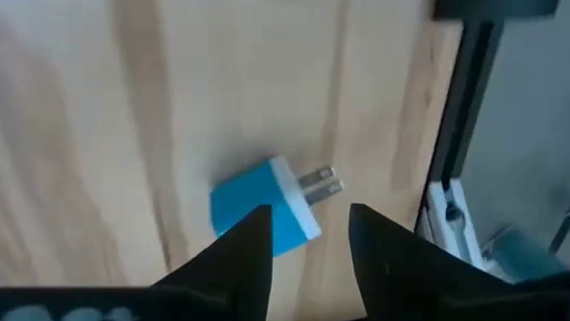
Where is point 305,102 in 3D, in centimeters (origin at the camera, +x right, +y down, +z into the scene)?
(0.9, -2.7, 16.6)

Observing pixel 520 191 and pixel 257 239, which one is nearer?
pixel 257 239

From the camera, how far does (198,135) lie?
0.161 m

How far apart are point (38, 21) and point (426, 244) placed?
0.141 m

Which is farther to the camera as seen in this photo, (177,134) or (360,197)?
(360,197)

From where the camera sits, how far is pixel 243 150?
0.171 meters

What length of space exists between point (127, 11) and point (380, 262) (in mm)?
119

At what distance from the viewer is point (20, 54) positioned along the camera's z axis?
12.7 cm

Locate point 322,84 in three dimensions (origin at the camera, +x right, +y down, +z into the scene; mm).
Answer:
(17, -34, 163)

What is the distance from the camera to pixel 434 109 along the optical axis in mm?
187

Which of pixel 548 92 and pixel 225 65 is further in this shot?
pixel 548 92

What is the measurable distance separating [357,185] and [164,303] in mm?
173

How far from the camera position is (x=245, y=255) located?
0.072 m

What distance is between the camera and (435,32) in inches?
6.48

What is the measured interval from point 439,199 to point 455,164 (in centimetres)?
2.1

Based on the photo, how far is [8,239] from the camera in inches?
6.40

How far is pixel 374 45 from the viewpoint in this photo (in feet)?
0.525

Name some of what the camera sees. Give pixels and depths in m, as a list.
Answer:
- blue cube [246,194]: 0.162 m
